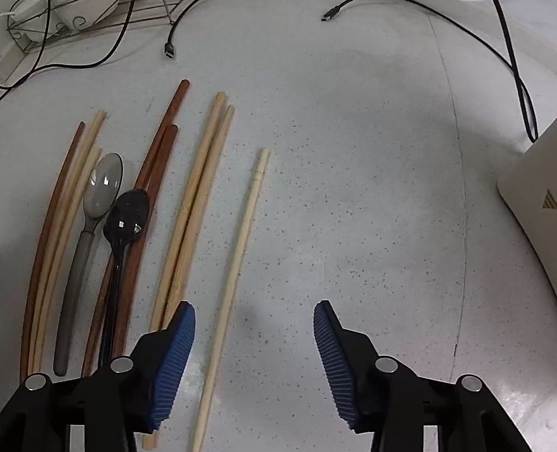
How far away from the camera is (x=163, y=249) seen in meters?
0.181

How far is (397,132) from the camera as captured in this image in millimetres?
205

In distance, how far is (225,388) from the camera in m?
0.149

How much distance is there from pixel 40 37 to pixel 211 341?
1.584ft

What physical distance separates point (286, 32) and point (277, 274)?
0.767 ft

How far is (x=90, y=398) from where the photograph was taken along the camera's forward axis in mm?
56

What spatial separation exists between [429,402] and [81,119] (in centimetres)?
32.1

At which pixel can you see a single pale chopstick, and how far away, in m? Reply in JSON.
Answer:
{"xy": [230, 287], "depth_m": 0.169}

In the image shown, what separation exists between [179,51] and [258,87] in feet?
0.346

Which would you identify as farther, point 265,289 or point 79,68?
point 79,68

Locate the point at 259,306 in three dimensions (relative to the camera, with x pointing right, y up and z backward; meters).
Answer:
(-0.011, -0.045, -0.166)

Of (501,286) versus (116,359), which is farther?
(501,286)

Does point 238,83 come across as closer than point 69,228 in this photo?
No

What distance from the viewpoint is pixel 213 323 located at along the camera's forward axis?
0.163 meters

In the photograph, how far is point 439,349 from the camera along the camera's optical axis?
0.151 m

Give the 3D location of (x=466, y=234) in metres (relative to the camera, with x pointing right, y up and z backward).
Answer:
(0.126, -0.004, -0.175)

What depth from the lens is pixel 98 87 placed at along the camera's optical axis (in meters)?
0.249

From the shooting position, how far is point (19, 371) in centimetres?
14.4
